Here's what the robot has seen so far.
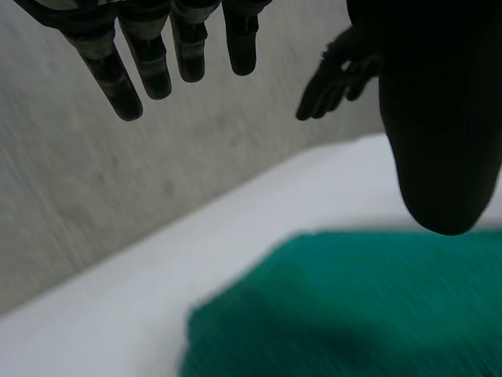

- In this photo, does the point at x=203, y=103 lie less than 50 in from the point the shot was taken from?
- Yes.
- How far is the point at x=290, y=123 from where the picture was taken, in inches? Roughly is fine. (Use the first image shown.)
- 34 in.
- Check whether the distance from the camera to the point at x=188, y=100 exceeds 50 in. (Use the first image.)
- No.
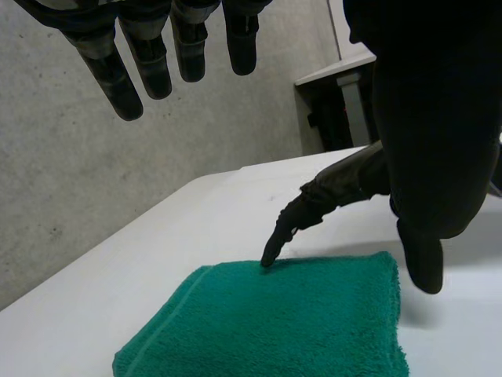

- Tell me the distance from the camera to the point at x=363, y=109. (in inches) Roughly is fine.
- 61 in.
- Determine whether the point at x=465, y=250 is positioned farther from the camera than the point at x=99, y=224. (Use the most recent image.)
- No.
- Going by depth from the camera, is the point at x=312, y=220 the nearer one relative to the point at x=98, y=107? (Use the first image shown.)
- Yes.
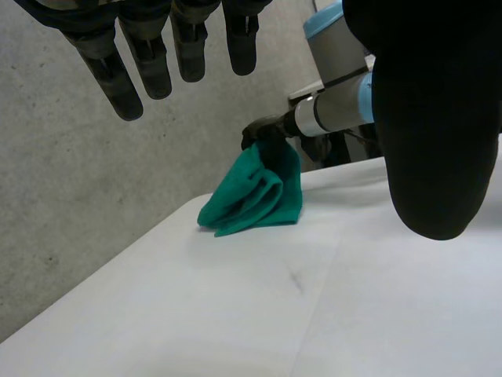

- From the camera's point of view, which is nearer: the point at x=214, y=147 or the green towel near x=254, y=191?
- The green towel near x=254, y=191.
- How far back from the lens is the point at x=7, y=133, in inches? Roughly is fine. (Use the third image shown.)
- 23 in.
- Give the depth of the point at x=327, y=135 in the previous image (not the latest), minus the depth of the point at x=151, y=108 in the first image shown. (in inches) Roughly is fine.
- 51 in.
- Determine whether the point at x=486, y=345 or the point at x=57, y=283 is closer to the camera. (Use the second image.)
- The point at x=486, y=345.
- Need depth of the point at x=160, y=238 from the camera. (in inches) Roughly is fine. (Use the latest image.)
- 28 in.
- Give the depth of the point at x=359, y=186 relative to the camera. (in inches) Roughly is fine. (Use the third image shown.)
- 23 in.
